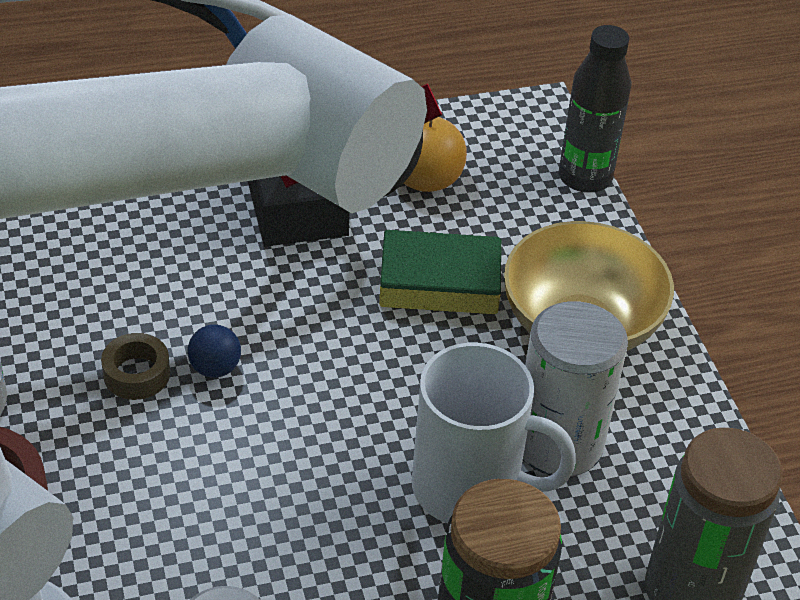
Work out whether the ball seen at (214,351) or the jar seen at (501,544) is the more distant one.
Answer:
The ball is deeper.
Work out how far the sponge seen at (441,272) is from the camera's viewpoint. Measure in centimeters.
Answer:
124.4 centimeters from the camera.
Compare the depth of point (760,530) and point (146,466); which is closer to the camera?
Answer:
Point (760,530) is nearer.
